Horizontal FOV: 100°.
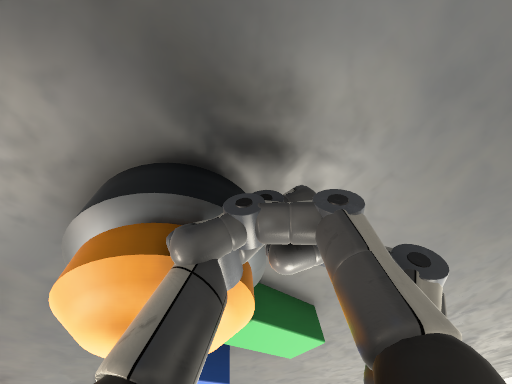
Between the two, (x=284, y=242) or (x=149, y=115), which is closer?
(x=284, y=242)

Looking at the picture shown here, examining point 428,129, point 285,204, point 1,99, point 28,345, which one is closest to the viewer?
point 285,204

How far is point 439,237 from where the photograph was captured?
0.639ft

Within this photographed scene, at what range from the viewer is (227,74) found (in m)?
0.103

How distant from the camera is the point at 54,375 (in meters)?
0.301

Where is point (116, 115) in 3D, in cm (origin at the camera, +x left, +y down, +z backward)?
(7.0, -3.9, -10.9)

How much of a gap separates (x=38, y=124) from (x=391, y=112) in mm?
186

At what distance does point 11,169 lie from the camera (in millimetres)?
121

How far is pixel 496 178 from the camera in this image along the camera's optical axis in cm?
15.9

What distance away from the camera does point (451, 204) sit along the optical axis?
17.1 centimetres

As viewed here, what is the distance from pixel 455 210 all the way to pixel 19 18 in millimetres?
283

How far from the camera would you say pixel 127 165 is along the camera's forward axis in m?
0.126

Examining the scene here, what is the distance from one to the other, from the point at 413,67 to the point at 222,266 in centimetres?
13.1

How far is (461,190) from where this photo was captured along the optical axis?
0.163m

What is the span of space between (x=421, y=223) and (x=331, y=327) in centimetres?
19.5

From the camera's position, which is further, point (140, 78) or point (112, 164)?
point (112, 164)

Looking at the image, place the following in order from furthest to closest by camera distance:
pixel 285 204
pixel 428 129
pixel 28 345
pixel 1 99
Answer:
1. pixel 28 345
2. pixel 428 129
3. pixel 1 99
4. pixel 285 204

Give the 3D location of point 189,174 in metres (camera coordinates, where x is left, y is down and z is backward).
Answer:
(0.037, -0.010, -0.121)

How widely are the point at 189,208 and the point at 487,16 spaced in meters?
0.164

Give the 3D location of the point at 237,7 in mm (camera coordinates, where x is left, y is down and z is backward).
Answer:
(8, -76, -89)

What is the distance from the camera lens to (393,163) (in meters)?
0.142

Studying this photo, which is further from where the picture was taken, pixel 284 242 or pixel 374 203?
pixel 374 203

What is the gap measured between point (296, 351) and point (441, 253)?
17.5 centimetres
